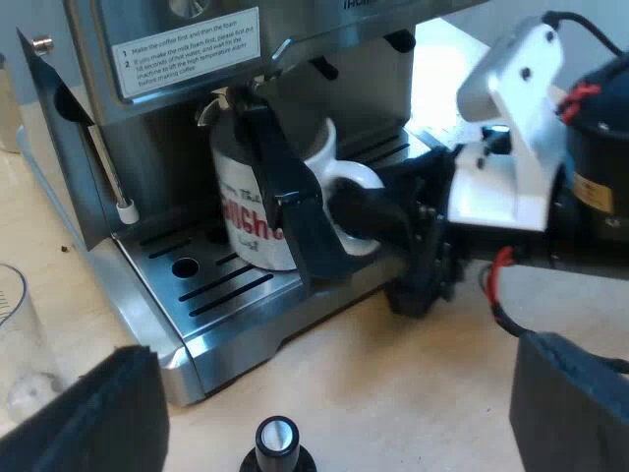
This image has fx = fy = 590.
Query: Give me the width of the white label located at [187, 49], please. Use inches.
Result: About 0.9in
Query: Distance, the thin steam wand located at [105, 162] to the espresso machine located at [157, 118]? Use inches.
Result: About 1.8in
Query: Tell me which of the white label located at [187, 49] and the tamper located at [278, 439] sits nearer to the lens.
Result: The white label
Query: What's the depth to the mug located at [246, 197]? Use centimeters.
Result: About 37.7cm
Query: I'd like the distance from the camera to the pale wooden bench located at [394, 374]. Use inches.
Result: About 17.5in
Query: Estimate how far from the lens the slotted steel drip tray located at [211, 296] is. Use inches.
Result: About 16.3in
